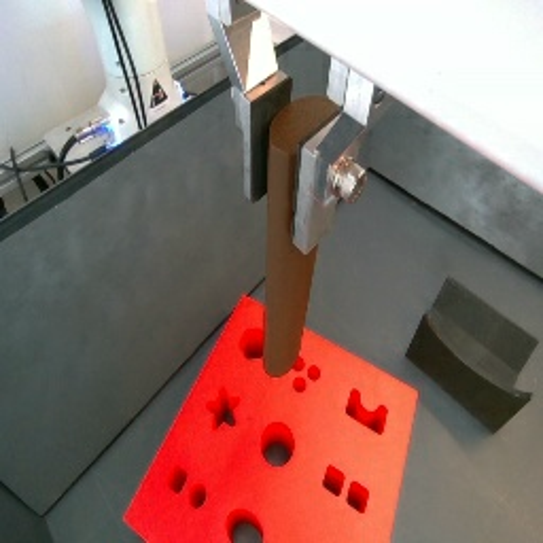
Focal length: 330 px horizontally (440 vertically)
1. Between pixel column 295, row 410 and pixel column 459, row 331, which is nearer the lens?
Pixel column 295, row 410.
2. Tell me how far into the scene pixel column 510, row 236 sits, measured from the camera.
Roughly 52.1 cm.
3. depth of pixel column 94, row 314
Roughly 38.9 cm.
